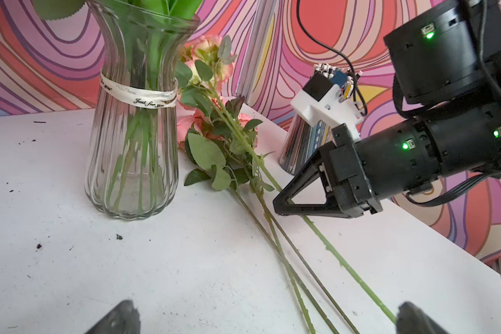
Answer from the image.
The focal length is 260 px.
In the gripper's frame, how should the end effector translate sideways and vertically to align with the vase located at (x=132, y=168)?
left 13.7 cm, down 3.6 cm
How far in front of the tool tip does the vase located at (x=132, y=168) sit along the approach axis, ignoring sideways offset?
18.4 cm
